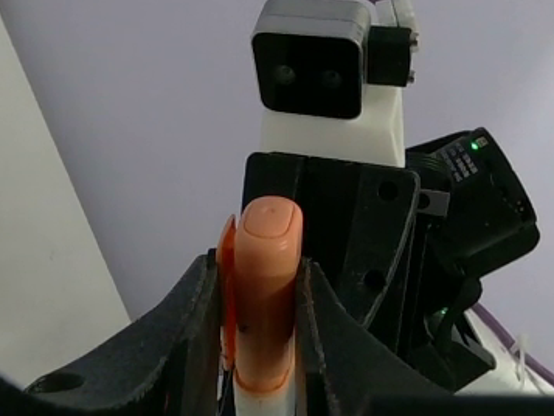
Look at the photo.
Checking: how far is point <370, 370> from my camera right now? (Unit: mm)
I'd estimate 83 millimetres.
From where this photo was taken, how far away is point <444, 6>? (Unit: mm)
The depth is 786 millimetres.
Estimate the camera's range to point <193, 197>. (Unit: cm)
Roughly 83.9 centimetres from the viewpoint.
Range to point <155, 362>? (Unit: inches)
About 3.3 inches from the camera.
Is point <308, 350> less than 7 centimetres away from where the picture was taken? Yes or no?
no
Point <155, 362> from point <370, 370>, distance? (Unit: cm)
Just about 2.9 centimetres.
